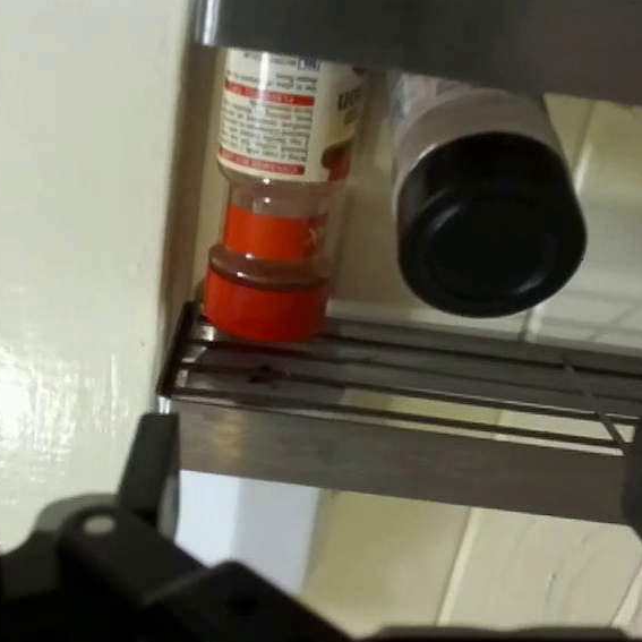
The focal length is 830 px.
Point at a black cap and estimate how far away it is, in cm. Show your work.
Pixel: (490, 216)
Endpoints: (398, 248), (577, 203)
Size in pixels = sqrt((577 - 398)^2 + (248 - 203)^2) = 185 px
True size ≈ 4.1 cm
Distance from the camera = focal length * true size / size in pixels = 830 * 4.1 / 185 = 18.4 cm
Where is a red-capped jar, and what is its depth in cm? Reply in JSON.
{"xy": [289, 94], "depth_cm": 24.6}
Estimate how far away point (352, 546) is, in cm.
39.1
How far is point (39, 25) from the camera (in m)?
0.269
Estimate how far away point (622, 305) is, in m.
0.324
